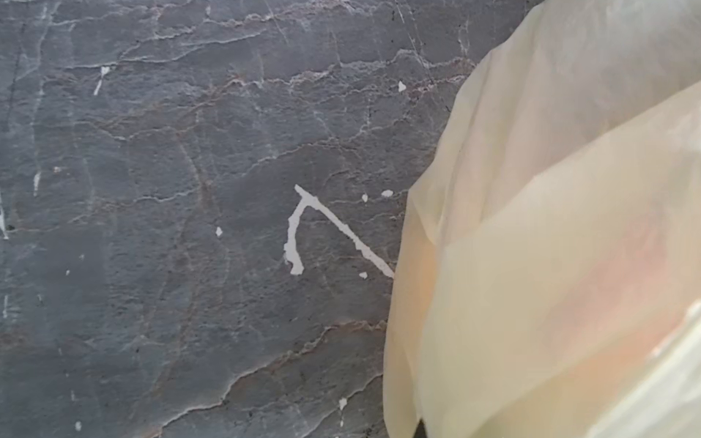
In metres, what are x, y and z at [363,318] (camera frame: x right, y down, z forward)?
(0.006, 0.028, 0.161)

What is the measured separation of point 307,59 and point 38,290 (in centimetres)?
9.6

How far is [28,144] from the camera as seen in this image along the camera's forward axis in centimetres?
16.0

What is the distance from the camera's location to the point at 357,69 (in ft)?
0.546

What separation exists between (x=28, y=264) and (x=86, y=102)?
0.045 meters

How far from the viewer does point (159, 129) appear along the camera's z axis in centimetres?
16.2

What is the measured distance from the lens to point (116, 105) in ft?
0.531

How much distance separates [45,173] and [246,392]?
0.081 m

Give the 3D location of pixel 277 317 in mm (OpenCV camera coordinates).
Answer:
(-20, 27, 160)

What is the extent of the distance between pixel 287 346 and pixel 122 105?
0.083 metres

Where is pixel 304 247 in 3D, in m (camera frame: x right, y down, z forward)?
(-0.013, 0.007, 0.162)

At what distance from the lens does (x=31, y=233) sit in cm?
15.8

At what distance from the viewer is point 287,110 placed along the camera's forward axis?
164mm

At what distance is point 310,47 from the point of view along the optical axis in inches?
6.54

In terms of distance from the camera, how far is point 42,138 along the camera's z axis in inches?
6.31

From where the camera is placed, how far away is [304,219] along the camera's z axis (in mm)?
162

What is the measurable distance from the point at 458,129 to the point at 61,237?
4.71 inches
